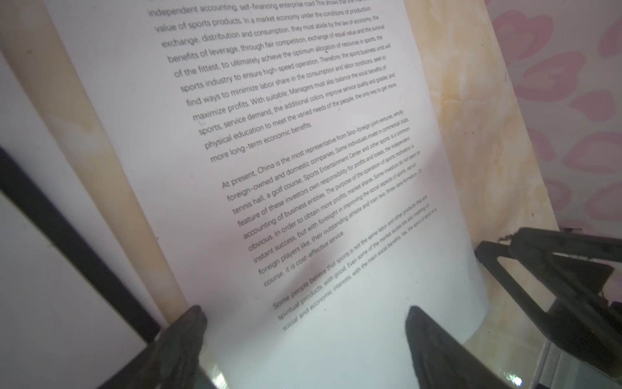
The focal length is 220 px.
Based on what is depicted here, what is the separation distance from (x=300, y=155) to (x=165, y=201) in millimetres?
71

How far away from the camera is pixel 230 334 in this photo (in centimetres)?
10.7

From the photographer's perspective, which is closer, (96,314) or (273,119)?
(96,314)

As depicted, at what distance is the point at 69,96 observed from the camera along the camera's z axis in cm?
8.5

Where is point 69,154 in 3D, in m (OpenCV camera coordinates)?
(-0.090, -0.015, 0.084)

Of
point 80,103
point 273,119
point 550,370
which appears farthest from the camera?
point 550,370

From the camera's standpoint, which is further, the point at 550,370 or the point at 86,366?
the point at 550,370

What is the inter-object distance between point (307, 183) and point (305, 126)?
0.03 meters

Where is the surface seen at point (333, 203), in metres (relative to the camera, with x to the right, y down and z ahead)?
(0.019, 0.005, 0.136)

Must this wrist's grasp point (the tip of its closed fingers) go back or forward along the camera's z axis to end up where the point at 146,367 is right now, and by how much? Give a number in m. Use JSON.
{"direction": "back", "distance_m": 0.031}

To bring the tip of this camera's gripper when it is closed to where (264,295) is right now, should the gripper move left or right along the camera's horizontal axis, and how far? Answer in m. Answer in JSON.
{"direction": "left", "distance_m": 0.020}

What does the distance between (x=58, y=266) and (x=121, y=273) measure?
0.02 meters

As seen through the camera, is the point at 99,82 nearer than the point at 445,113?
Yes

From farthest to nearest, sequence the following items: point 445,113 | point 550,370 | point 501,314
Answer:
point 550,370 > point 501,314 > point 445,113

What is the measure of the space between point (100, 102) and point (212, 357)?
115 mm

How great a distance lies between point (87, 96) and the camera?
0.285 feet

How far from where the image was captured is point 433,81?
0.620ft

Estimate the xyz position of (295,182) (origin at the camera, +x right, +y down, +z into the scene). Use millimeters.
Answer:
(-4, -6, 126)

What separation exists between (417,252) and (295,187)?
0.11m

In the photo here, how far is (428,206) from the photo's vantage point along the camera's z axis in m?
0.18

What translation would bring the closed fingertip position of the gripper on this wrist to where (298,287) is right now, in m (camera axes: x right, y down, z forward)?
(-0.002, -0.001, 0.030)

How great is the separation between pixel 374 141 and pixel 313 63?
0.207 ft

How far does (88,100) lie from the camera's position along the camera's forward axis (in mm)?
87

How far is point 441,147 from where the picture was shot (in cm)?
18.8

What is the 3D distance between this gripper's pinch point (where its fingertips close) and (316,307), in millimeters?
37

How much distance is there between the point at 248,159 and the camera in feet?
0.38

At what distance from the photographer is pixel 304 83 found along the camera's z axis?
13.1 centimetres
